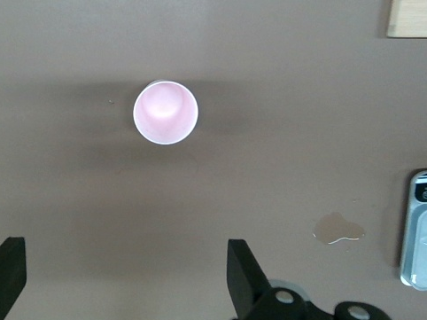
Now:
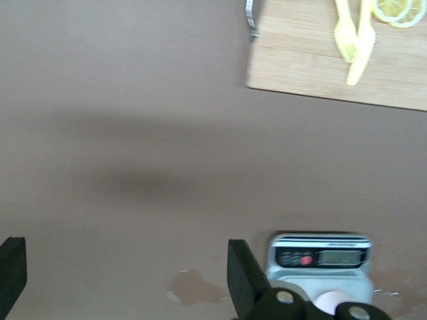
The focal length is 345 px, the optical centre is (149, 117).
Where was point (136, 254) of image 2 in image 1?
[285, 204]
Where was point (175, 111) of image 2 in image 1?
[320, 68]
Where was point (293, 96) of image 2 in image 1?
out of view
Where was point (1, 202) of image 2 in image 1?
[162, 171]
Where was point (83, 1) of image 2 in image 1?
out of view
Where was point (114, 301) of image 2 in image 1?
[266, 247]
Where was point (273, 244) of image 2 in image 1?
[415, 181]
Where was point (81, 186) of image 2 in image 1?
[235, 148]
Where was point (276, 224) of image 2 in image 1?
[416, 163]
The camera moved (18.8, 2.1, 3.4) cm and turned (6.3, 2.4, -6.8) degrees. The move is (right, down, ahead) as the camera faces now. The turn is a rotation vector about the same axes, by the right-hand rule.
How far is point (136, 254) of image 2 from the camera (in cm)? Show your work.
In image 1: (285, 204)
Lens distortion: small
Corrected for the turn = (285, 204) rotated by (-6.3, -2.4, 6.8) degrees = (260, 259)
Parallax in x = 260 − 136 = 124 px
Pixels from centre = 260 − 149 = 111 px
Depth = (focal length × move right − pixels from centre × move ahead) ÷ parallax = (345 × 18.8 − 111 × 3.4) ÷ 124 = (6486 − 377.4) ÷ 124 = 6108.6 ÷ 124 = 49.3 cm
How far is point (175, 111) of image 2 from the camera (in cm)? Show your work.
In image 1: (320, 68)
Lens distortion: small
Corrected for the turn = (320, 68) rotated by (-6.3, -2.4, 6.8) degrees = (304, 126)
Parallax in x = 304 − 175 = 129 px
Pixels from centre = 304 − 149 = 155 px
Depth = (focal length × move right − pixels from centre × move ahead) ÷ parallax = (345 × 18.8 − 155 × 3.4) ÷ 129 = (6486 − 527) ÷ 129 = 5959 ÷ 129 = 46.2 cm
